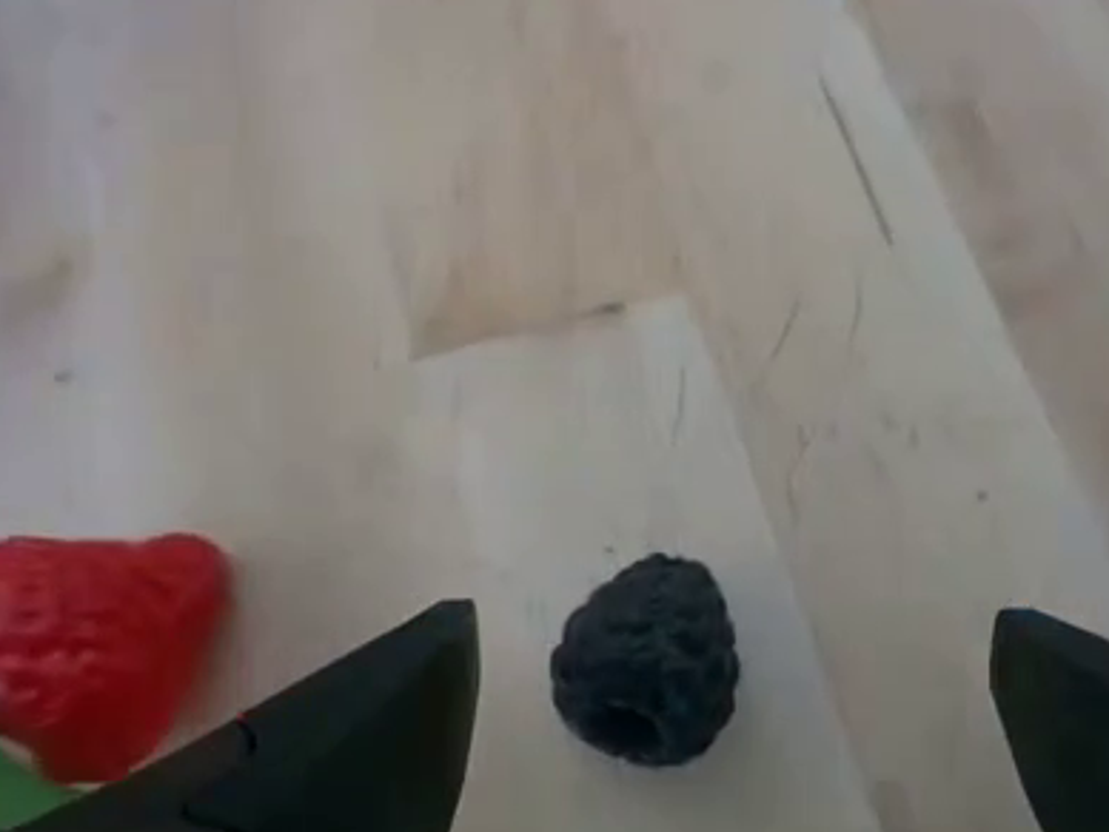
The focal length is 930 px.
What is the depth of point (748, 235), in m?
0.149
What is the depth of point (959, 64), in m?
0.160
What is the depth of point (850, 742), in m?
0.123
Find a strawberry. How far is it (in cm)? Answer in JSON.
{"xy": [66, 625], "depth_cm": 10.4}
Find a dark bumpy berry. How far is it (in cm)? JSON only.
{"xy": [642, 659], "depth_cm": 10.8}
